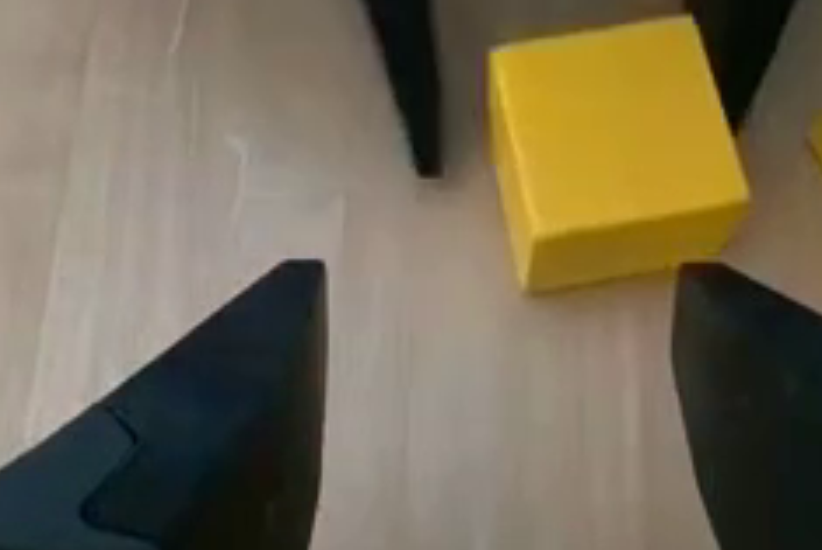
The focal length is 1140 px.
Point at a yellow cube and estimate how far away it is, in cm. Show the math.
Position in the image: (613, 138)
Edge pixels: (596, 32), (638, 270)
Apparent size = √((638 − 596)² + (270 − 32)²) = 242 px
Physical size ≈ 3.5 cm
Depth = focal length × physical size ÷ apparent size = 1140 × 3.5 ÷ 242 = 16.5 cm
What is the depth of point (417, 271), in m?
0.179
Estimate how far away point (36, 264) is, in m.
0.181
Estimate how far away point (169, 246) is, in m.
0.181
